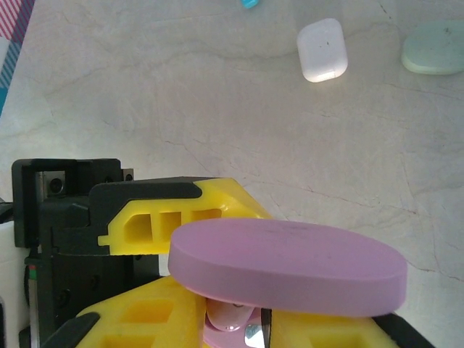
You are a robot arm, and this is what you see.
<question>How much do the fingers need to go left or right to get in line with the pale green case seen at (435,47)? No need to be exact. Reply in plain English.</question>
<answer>173 mm to the right, roughly.</answer>
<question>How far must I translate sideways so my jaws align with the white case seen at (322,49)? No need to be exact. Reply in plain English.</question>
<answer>My estimate is 90 mm to the right.</answer>
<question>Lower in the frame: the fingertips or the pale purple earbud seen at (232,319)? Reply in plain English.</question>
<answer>In the frame, the pale purple earbud seen at (232,319) appears lower than the fingertips.</answer>
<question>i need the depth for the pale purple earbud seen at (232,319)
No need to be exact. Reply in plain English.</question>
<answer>89 mm from the camera.</answer>
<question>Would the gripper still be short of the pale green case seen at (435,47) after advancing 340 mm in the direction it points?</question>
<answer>No.</answer>
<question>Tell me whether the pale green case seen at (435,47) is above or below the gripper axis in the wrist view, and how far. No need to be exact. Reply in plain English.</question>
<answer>64 mm up in the tool frame.</answer>
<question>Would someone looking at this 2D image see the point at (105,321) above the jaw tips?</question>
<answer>No.</answer>
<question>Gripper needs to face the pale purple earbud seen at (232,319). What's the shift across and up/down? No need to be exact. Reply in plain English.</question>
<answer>Approximately 0 mm to the left and 8 mm down.</answer>
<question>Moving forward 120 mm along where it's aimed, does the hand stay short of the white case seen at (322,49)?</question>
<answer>Yes.</answer>
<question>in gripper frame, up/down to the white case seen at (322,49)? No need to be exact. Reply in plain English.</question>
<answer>60 mm up.</answer>
